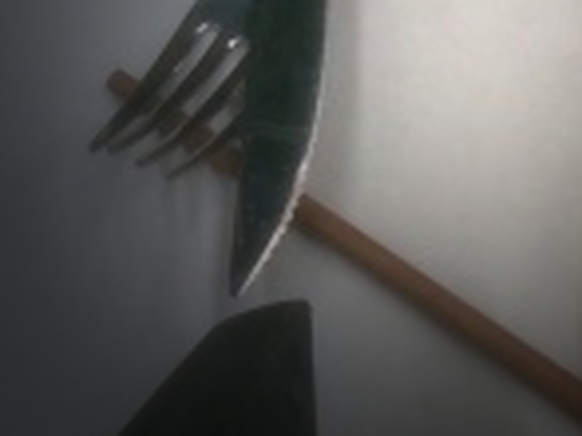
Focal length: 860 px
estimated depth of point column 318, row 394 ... 15.2 centimetres
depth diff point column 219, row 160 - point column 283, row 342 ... 7.7 centimetres
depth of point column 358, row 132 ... 17.1 centimetres
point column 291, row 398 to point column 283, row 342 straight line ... 0.6 centimetres
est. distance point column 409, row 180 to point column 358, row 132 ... 1.4 centimetres
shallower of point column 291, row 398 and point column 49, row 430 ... Point column 291, row 398
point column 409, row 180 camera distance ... 16.8 centimetres
